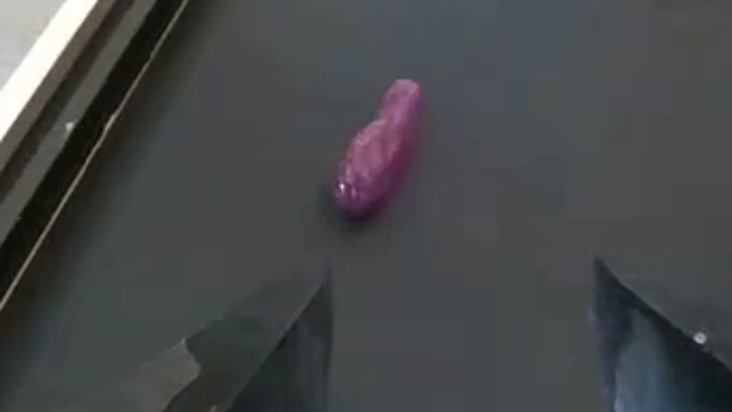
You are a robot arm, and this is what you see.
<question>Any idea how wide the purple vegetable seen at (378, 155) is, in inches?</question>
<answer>0.8</answer>
